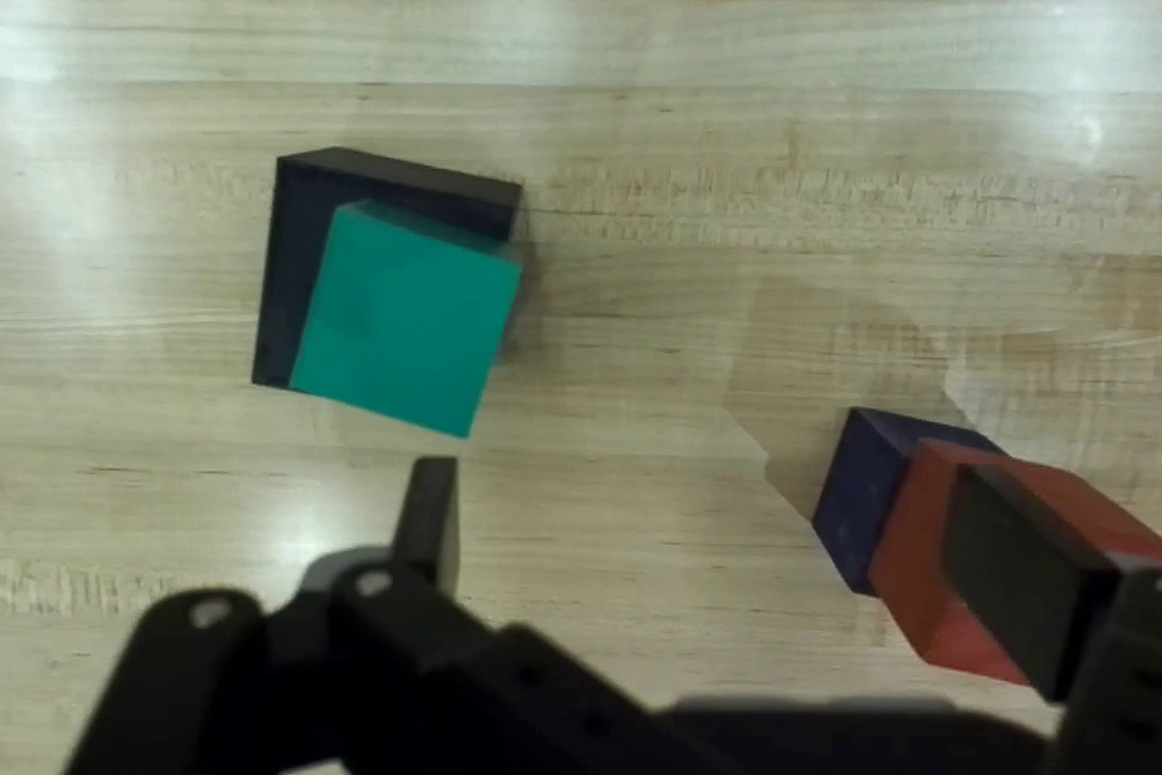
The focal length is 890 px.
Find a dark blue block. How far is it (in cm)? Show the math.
Position in the image: (883, 433)
Edges: (824, 543), (933, 422)
Apparent span = sqrt((933 - 824)**2 + (543 - 422)**2) = 163 px
Real span ~ 5.8 cm
Depth = focal length * real span / apparent span = 890 * 5.8 / 163 = 31.7 cm
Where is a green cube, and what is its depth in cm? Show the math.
Position in the image: (418, 280)
Edges: (316, 289), (499, 343)
Apparent span = sqrt((499 - 316)**2 + (343 - 289)**2) = 191 px
Real span ~ 4.4 cm
Depth = focal length * real span / apparent span = 890 * 4.4 / 191 = 20.5 cm
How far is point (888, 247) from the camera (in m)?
0.310
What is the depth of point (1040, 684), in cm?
13.1
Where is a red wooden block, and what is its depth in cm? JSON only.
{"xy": [948, 636], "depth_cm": 24.0}
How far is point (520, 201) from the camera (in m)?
0.309
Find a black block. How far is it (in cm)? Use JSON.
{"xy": [330, 177], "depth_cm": 24.1}
